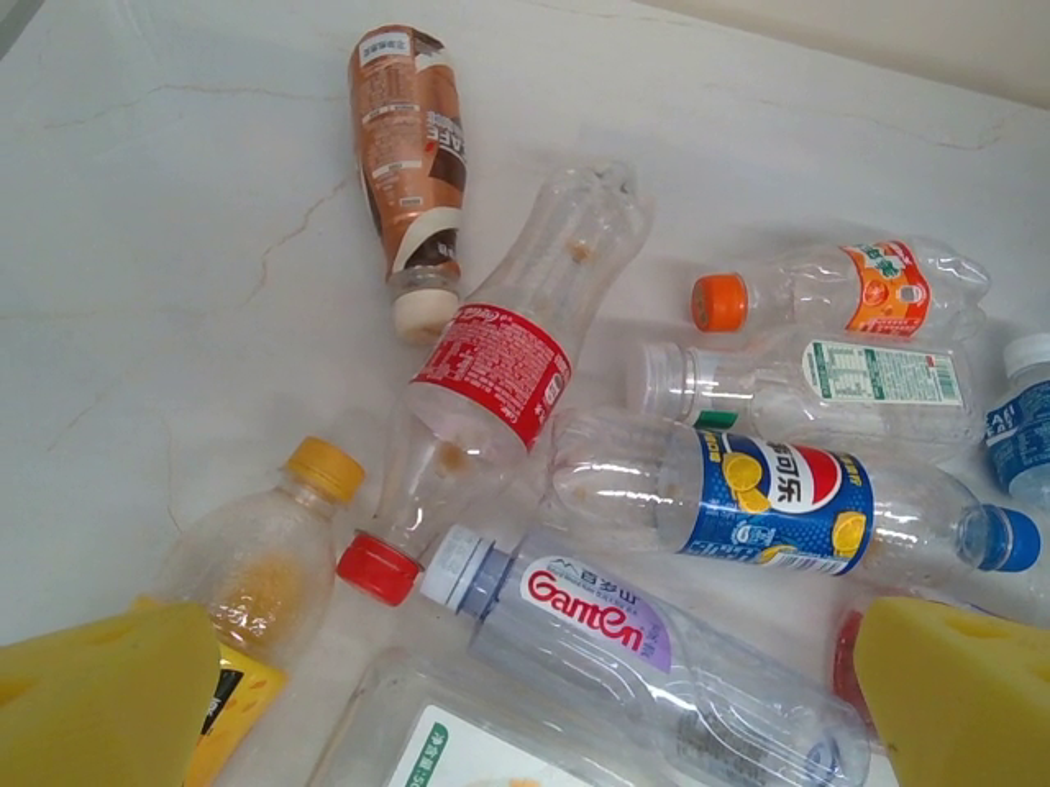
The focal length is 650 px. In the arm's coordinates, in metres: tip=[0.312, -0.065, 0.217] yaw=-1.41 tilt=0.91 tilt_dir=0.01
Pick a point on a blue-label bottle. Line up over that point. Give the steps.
Blue-label bottle: pixel (771, 500)
Spot straight below the gripper: (456, 673)
Gap right in the picture ≈ 0.126 m
Gap up in the picture ≈ 0.065 m
Picture right, in the arm's axes = (cos(yaw), sin(yaw)) = (cos(-1.41), sin(-1.41)) = (0.160, -0.987)
Picture up, in the arm's axes = (-sin(yaw), cos(yaw)) = (0.987, 0.160)
Move = gap right × picture right + gap up × picture up = 0.126 × (0.160, -0.987) + 0.065 × (0.987, 0.160) = (0.084, -0.114) m
New position = tip + move = (0.312, -0.065) + (0.084, -0.114) = (0.396, -0.179) m
Distance to move = √(0.084² + (-0.114)²) = 0.142 m
Already lined up (within 0.02 m)? 0.142 ≥ 0.02, so no
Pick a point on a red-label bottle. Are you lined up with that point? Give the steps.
Red-label bottle: pixel (501, 369)
Spot straight below the gripper: (456, 673)
Gap right in the picture ≈ 0.012 m
Gap up in the picture ≈ 0.114 m
Picture right, in the arm's axes = (cos(yaw), sin(yaw)) = (cos(-1.41), sin(-1.41)) = (0.160, -0.987)
Picture up, in the arm's axes = (-sin(yaw), cos(yaw)) = (0.987, 0.160)
Move = gap right × picture right + gap up × picture up = 0.012 × (0.160, -0.987) + 0.114 × (0.987, 0.160) = (0.114, 0.006) m
New position = tip + move = (0.312, -0.065) + (0.114, 0.006) = (0.426, -0.059) m
Distance to move = √(0.114² + 0.006²) = 0.114 m
Lined up (within 0.02 m)? 0.114 ≥ 0.02, so no
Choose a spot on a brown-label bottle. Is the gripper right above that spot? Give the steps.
Brown-label bottle: pixel (412, 148)
Spot straight below the gripper: (456, 673)
Gap right in the picture ≈ -0.032 m
Gap up in the picture ≈ 0.237 m
Picture right, in the arm's axes = (cos(yaw), sin(yaw)) = (cos(-1.41), sin(-1.41)) = (0.160, -0.987)
Picture up, in the arm's axes = (-sin(yaw), cos(yaw)) = (0.987, 0.160)
Move = gap right × picture right + gap up × picture up = -0.032 × (0.160, -0.987) + 0.237 × (0.987, 0.160) = (0.229, 0.070) m
New position = tip + move = (0.312, -0.065) + (0.229, 0.070) = (0.541, 0.005) m
Distance to move = √(0.229² + 0.070²) = 0.239 m
Lined up (within 0.02 m)? 0.239 ≥ 0.02, so no
